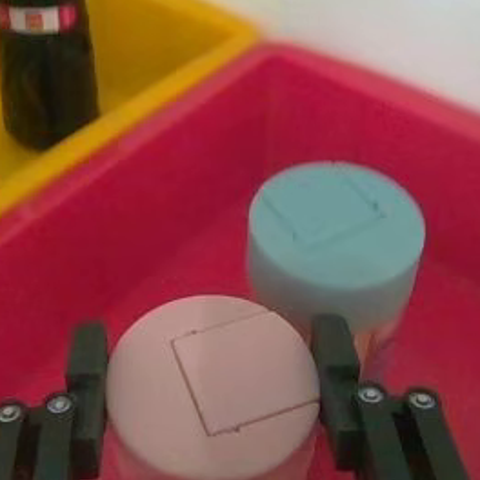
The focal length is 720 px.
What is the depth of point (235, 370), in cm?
15.6
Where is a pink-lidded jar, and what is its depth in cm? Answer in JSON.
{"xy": [213, 382], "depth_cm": 15.4}
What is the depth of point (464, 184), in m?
0.267
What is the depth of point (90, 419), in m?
0.143
